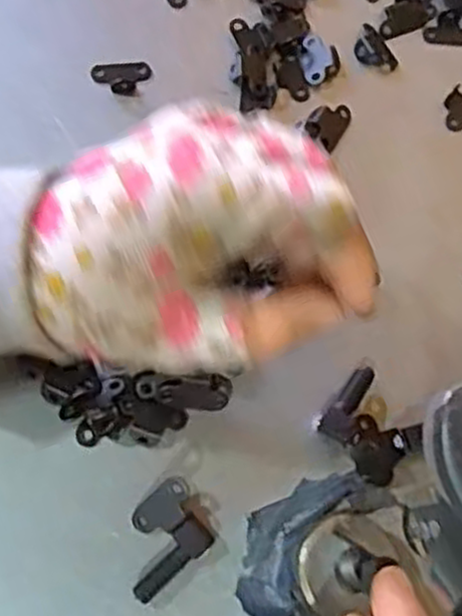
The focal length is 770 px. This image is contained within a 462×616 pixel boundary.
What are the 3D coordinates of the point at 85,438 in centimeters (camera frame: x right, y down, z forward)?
(-5.9, 5.3, 31.5)

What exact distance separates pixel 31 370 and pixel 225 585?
0.374 ft

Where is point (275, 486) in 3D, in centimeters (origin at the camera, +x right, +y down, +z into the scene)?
(1.8, 7.2, 32.3)

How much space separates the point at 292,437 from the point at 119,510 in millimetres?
77

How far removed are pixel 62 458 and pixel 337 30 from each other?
25.3 cm

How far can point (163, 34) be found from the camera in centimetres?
38.1

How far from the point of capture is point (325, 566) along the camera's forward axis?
0.981 ft

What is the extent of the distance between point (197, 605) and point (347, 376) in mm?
110

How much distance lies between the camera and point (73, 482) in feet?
1.03

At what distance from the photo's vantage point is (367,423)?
33.5cm

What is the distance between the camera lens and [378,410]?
1.107ft

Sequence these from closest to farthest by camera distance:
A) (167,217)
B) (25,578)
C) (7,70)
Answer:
(167,217) → (25,578) → (7,70)

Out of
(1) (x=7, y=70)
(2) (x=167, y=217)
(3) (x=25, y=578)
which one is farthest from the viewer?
(1) (x=7, y=70)

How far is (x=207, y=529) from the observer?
30.7 cm

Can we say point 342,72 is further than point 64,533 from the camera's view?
Yes

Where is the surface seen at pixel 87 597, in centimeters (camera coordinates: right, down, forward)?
(-5.5, 11.1, 30.3)

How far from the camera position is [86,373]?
0.32 meters

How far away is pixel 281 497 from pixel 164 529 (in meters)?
0.05

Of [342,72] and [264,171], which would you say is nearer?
[264,171]

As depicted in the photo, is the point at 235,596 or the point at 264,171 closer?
the point at 264,171

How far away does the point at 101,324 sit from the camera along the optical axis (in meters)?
0.23

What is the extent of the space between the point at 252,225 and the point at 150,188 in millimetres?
31

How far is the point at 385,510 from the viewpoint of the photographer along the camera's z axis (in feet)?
1.07
